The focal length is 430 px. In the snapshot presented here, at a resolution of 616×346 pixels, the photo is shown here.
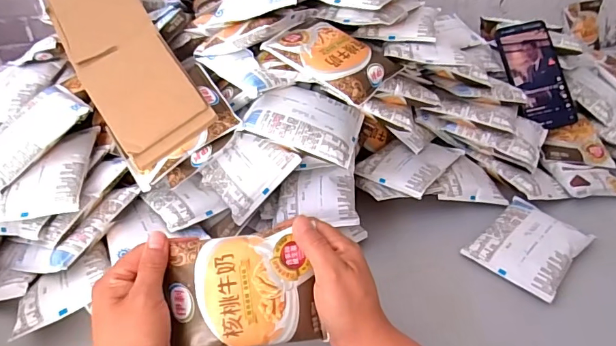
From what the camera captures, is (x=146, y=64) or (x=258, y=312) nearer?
(x=258, y=312)

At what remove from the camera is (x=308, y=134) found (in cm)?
47.0

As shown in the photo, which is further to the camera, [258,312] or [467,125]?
[467,125]

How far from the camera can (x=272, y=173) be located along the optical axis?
18.83 inches

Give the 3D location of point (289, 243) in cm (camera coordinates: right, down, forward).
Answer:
(-1.5, 6.0, 36.7)

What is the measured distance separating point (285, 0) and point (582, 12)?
87.8cm

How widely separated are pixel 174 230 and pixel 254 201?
0.091 meters

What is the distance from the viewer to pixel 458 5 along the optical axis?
3.086ft

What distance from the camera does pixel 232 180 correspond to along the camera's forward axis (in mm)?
485

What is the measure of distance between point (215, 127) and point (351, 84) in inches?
6.17

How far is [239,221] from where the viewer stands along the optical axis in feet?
1.584

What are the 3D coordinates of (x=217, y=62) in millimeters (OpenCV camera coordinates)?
(-108, -131, 511)

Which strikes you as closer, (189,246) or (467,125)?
(189,246)

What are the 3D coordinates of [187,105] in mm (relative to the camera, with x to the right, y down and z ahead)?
(-131, -74, 469)

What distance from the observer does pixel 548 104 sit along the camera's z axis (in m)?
0.633

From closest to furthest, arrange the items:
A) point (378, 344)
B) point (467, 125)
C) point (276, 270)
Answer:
1. point (378, 344)
2. point (276, 270)
3. point (467, 125)

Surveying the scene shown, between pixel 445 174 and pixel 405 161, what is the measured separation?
0.196 ft

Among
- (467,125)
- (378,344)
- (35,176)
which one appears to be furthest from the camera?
(467,125)

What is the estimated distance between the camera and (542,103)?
2.080 feet

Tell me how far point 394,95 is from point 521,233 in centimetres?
22.0

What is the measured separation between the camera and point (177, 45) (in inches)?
21.19

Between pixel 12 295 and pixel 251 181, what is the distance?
264 millimetres

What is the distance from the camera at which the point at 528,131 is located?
586 millimetres
